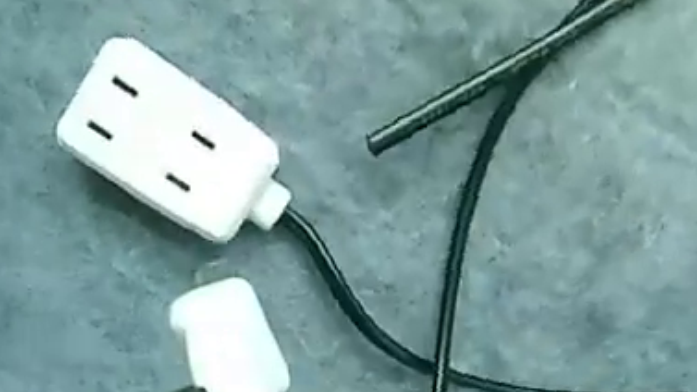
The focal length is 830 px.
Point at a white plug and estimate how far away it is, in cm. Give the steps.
Position in the image: (141, 122)
Edge pixels: (82, 83), (279, 215)
Size in pixels = sqrt((279 - 82)^2 + (215 - 83)^2) = 237 px
Actual size: about 5.7 cm
Depth = focal length * actual size / size in pixels = 830 * 5.7 / 237 = 20.0 cm
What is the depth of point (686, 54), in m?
0.210
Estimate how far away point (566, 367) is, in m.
0.230
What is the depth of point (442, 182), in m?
0.219
